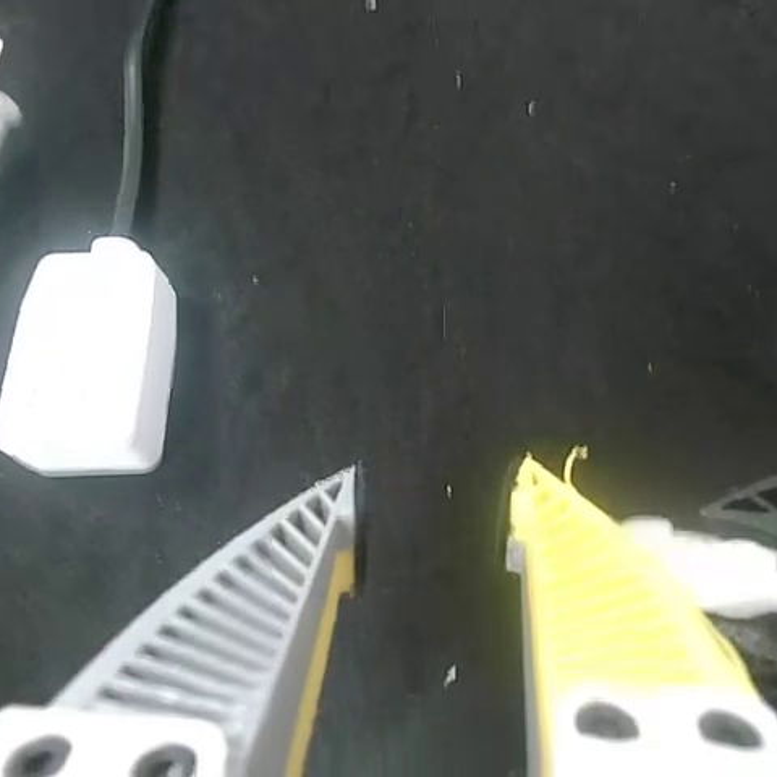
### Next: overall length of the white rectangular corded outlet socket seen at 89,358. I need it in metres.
0.053 m

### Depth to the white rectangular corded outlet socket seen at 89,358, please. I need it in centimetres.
15.3 cm

